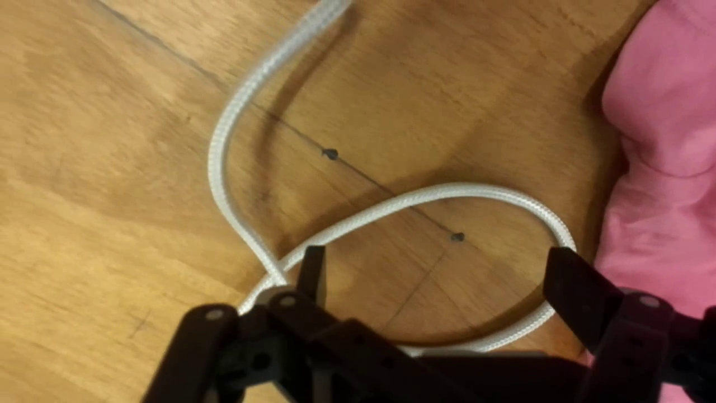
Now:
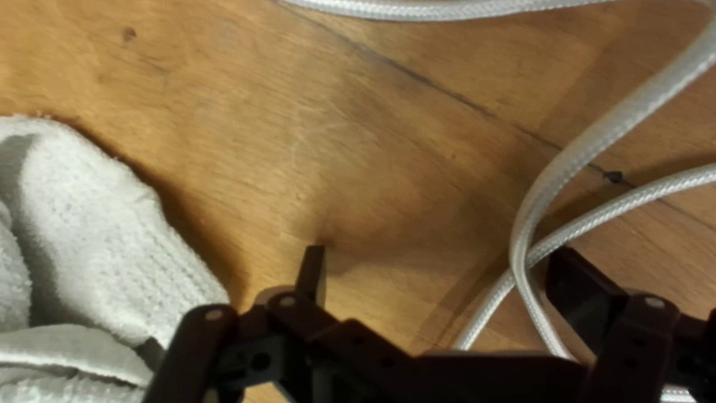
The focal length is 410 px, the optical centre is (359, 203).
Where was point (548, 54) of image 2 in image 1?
[270, 34]
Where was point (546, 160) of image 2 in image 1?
[273, 132]
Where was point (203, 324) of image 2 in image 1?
on the gripper
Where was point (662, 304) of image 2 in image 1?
on the gripper
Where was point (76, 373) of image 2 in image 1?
out of view
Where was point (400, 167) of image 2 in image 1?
[136, 122]
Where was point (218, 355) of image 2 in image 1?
on the gripper
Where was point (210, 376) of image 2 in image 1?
on the gripper
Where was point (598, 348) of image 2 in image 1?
on the gripper
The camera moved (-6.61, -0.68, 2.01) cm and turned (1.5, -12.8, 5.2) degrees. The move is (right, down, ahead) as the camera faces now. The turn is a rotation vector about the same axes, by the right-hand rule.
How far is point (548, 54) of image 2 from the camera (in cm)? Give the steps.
Same point in image 1: (270, 34)
Lens distortion: small
With the camera's turn undone = (270, 34) rotated by (-1.5, 12.8, -5.2) degrees = (349, 55)
Parallax in x = 349 - 548 = -199 px
Pixels from centre = 349 - 359 = -10 px
Depth = (focal length · move right - pixels from centre · move ahead) / parallax = (410 · (-6.61) - (-10) · 2.01) / (-199) = (-2710.1 - (-20.1)) / (-199) = -2690 / (-199) = 13.5 cm
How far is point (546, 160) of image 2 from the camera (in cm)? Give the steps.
Same point in image 1: (273, 132)
Lens distortion: small
With the camera's turn undone = (273, 132) rotated by (-1.5, 12.8, -5.2) degrees = (360, 148)
Parallax in x = 360 - 546 = -186 px
Pixels from centre = 360 - 359 = 1 px
Depth = (focal length · move right - pixels from centre · move ahead) / parallax = (410 · (-6.61) - 1 · 2.01) / (-186) = (-2710.1 - 2.01) / (-186) = -2712.11 / (-186) = 14.6 cm
